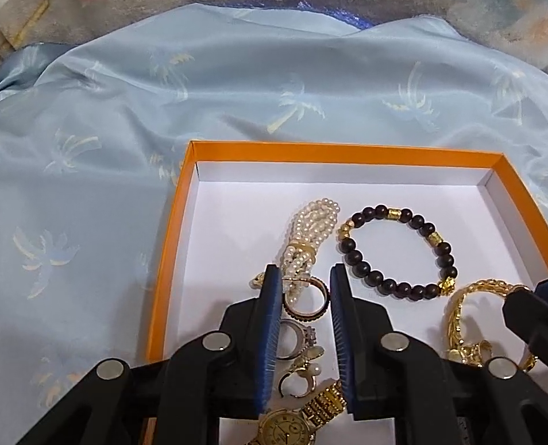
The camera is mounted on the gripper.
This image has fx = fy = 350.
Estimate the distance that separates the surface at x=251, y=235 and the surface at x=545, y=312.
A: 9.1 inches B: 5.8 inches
B: 5.8 inches
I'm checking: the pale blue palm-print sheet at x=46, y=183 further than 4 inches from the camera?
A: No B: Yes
B: Yes
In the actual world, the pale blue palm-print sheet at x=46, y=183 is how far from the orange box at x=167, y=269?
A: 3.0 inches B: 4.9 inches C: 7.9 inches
B: 4.9 inches
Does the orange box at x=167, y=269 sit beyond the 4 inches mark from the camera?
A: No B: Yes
B: Yes
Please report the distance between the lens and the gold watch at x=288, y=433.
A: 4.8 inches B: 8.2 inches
A: 4.8 inches
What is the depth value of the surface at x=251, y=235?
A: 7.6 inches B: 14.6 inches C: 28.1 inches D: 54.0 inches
A: 7.6 inches
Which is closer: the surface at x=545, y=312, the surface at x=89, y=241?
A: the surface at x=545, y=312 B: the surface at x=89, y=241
A: the surface at x=545, y=312
